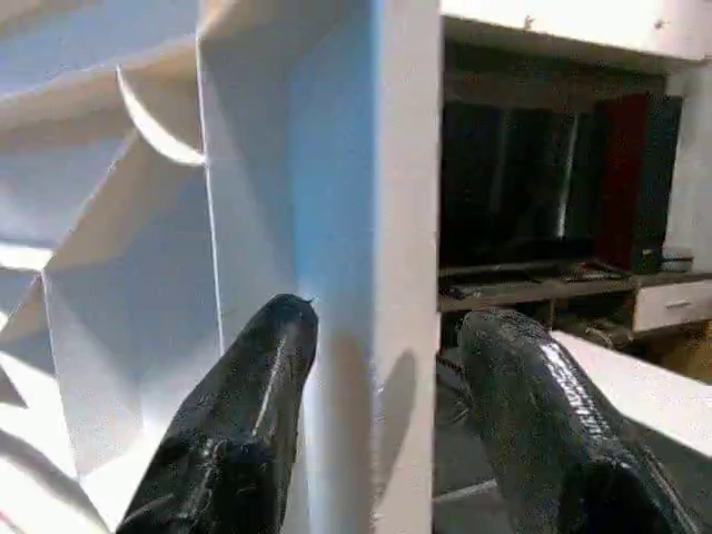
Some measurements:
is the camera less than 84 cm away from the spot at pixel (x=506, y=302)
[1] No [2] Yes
1
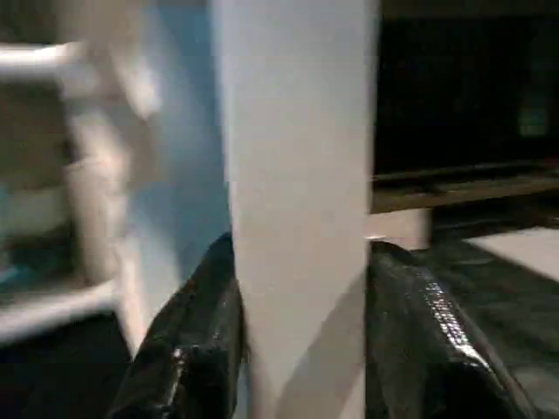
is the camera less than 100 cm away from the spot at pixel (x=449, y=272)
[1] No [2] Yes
2
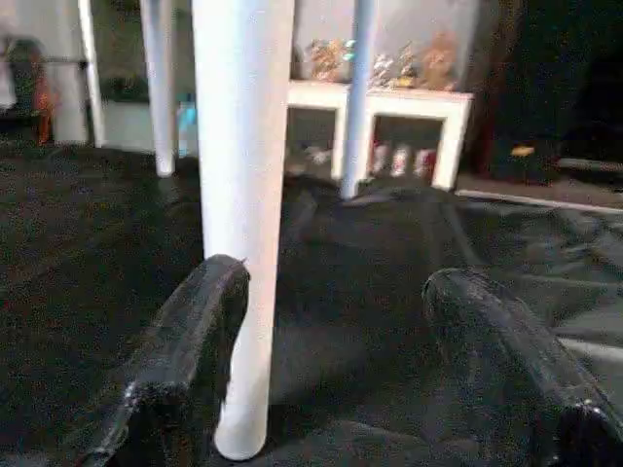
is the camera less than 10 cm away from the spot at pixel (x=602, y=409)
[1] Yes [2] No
1
